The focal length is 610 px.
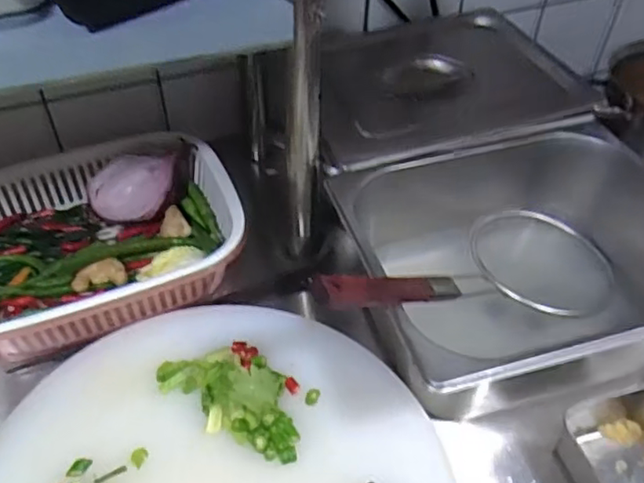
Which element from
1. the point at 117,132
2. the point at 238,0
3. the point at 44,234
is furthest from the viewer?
the point at 117,132

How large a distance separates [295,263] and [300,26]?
0.950 feet

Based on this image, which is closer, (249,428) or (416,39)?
(249,428)

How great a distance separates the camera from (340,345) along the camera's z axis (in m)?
0.610

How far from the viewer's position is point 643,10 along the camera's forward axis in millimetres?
923

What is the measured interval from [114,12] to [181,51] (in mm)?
61

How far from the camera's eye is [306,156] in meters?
0.607

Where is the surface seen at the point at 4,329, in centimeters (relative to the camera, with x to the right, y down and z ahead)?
(-29.7, 8.3, 55.0)

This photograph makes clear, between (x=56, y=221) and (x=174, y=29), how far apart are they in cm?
33.5

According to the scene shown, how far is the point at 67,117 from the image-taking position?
74.9 centimetres

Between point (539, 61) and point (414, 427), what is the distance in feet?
1.444

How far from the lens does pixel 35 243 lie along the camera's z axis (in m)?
0.682

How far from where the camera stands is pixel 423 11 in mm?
782

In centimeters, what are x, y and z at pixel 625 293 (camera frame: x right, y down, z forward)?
(31.0, 5.3, 64.6)

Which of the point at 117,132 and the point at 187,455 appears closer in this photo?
the point at 187,455

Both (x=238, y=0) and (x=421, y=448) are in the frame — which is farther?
(x=421, y=448)

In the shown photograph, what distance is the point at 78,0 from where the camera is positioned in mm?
424

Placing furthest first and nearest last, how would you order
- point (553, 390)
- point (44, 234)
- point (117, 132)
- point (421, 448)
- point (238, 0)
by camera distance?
point (117, 132) → point (44, 234) → point (553, 390) → point (421, 448) → point (238, 0)

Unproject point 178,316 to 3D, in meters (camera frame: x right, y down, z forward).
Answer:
(-0.151, 0.079, 0.632)

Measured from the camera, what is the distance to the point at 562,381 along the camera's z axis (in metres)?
0.597

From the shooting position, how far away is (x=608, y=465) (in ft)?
1.848

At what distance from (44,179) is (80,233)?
0.251ft

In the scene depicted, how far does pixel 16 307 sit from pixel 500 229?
54.5 centimetres
